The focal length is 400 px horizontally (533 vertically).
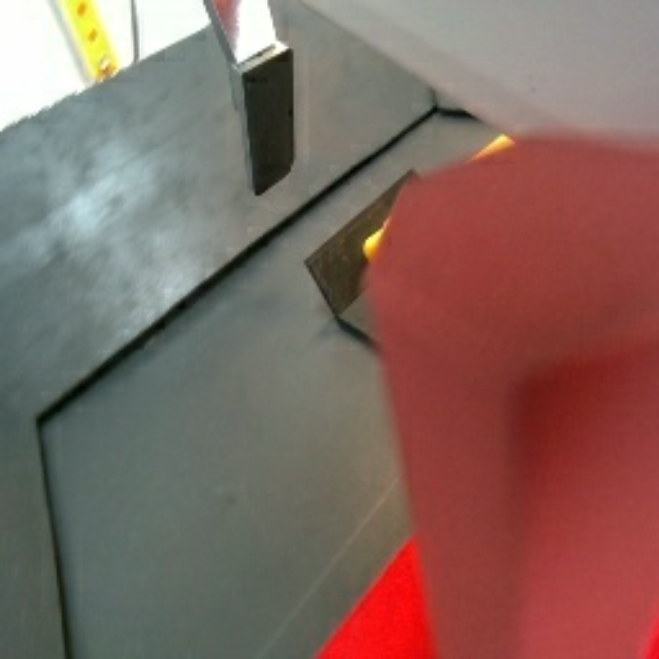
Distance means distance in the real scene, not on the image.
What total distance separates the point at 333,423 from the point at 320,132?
299mm

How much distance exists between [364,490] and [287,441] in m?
0.057

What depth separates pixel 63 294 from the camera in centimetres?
34.7

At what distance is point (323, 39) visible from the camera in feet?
1.583

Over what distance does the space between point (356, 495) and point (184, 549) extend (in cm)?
9.5

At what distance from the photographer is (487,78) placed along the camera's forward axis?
67 mm

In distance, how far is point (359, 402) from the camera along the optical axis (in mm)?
244

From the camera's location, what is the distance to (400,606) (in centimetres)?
11.7

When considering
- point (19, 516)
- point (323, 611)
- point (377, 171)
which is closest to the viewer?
point (323, 611)

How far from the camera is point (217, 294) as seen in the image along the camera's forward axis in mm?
380

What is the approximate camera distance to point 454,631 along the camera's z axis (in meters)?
0.060

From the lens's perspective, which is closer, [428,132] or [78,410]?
[78,410]

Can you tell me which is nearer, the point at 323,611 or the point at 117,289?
the point at 323,611

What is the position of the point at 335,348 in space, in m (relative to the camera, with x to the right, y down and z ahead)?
(0.010, 0.009, 0.281)

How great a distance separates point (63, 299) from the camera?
346 mm

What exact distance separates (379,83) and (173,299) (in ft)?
1.043

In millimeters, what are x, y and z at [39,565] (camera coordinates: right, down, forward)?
(-154, 95, 218)

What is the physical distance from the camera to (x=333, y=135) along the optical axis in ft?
1.503

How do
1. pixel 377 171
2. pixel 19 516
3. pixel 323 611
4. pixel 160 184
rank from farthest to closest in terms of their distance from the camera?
1. pixel 377 171
2. pixel 160 184
3. pixel 19 516
4. pixel 323 611

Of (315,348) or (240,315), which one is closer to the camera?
(315,348)

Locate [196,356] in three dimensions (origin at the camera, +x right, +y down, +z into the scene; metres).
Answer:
(-0.101, 0.015, 0.325)

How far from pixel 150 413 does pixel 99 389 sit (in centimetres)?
7.3

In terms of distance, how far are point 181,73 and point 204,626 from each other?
40.5 cm
